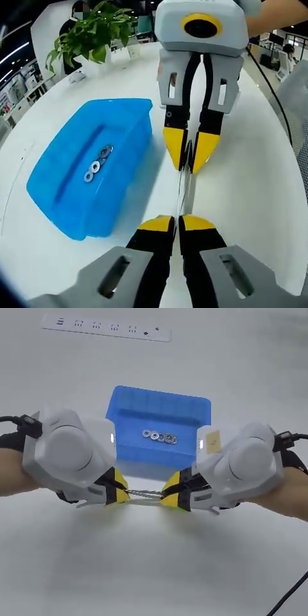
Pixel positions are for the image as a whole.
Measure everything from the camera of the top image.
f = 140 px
**Question:** Report the depth value at the tweezers at (185, 186). (in cm)
**Answer:** 13.9

**Question:** How far away from the viewer does the container at (76, 191) sit (cm)?
**Answer:** 15.4

**Question:** For this image, determine the depth of the spot at pixel (280, 191). (in cm)
**Answer:** 10.6

**Question:** Determine whether the spot at pixel (174, 268) is located at a distance greater than 4.8 cm from the camera. (yes/no)
**Answer:** Yes

**Question:** Tell me which of the spot at pixel (145, 76) and the spot at pixel (163, 65) sits nearer to the lens.
**Answer:** spot at pixel (163, 65)

